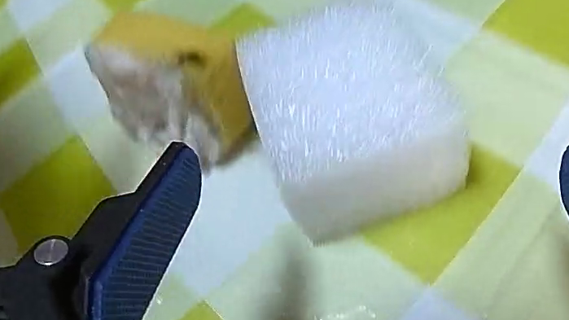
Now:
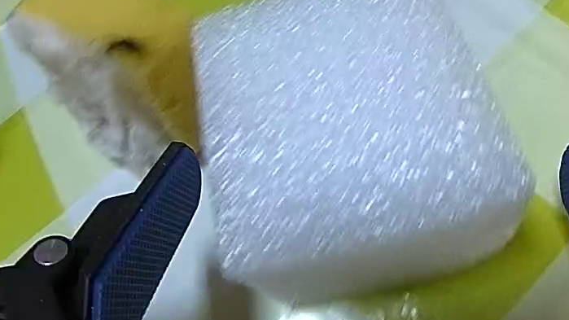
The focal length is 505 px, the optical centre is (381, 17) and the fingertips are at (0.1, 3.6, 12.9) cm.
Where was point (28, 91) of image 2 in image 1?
[80, 117]
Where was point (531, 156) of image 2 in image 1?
[476, 125]
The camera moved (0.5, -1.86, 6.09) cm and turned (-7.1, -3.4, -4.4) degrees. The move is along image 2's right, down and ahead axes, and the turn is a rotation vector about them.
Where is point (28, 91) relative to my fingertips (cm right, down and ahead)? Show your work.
Same point in image 1: (80, 117)
Lens distortion: too large to triangulate
Depth ~ 17.0 cm
Right of the camera ~ -14.7 cm
Down from the camera ~ 3.1 cm
Offset = (right, down, depth) - fingertips = (-14.7, 3.1, 17.0) - (0.1, 3.6, 12.9) = (-14.8, -0.5, 4.1) cm
If I closed now, would that point be between the fingertips? no
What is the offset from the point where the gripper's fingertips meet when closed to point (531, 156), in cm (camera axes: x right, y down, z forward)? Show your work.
Same point in image 1: (476, 125)
Lens distortion: significant, but it mostly cancels in the depth
Without the rotation = (476, 125) rotated by (7.1, 3.4, 4.4) degrees = (499, 70)
Disparity in y = 70 - 156 = -86 px
Pixels from centre = 70 - 17 = 53 px
Depth = (focal length * move down - pixels from centre * move ahead) / disparity = (505 * (-1.86) - 53 * 6.09) / (-86) = (-939.3 - 322.77) / (-86) = -1262.07 / (-86) = 14.7 cm
Right of the camera ~ 4.6 cm
Down from the camera ~ 4.3 cm
Offset = (right, down, depth) - fingertips = (4.6, 4.3, 14.7) - (0.1, 3.6, 12.9) = (4.5, 0.7, 1.8) cm
If I closed now, would that point be between the fingertips? no
